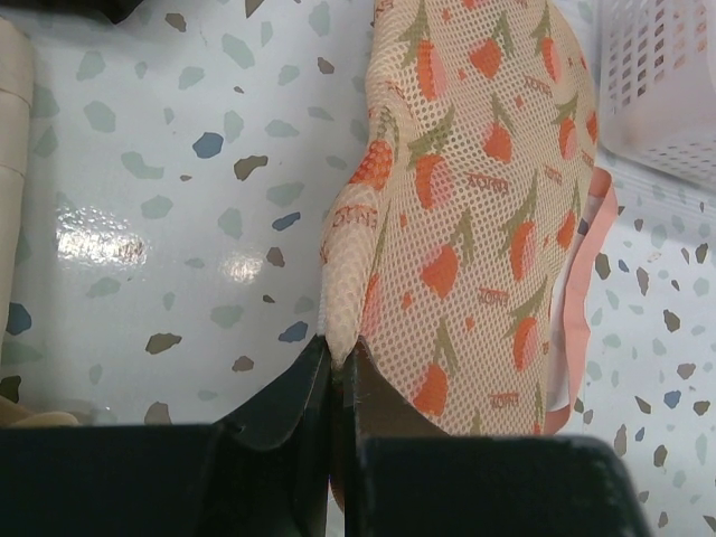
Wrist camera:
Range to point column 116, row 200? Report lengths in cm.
~20 cm
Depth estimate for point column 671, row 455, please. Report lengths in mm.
~307 mm
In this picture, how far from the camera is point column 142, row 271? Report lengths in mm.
~200 mm
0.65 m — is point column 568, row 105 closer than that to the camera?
yes
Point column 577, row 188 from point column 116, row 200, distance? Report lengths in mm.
~250 mm
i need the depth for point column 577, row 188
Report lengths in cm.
~26 cm
